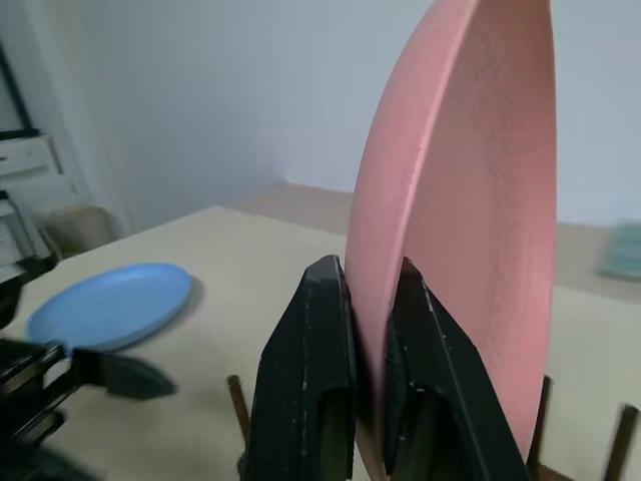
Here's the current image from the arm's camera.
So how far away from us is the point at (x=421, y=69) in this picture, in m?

0.07

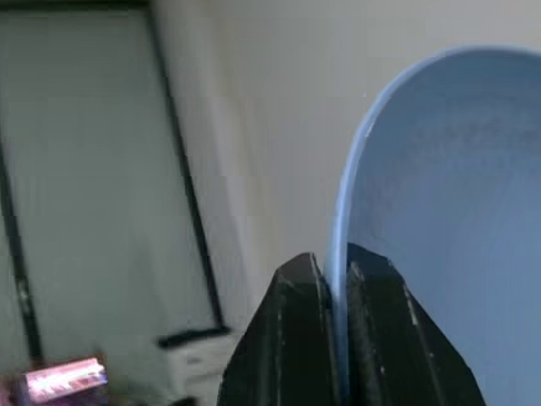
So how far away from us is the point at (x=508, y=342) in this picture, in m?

0.13

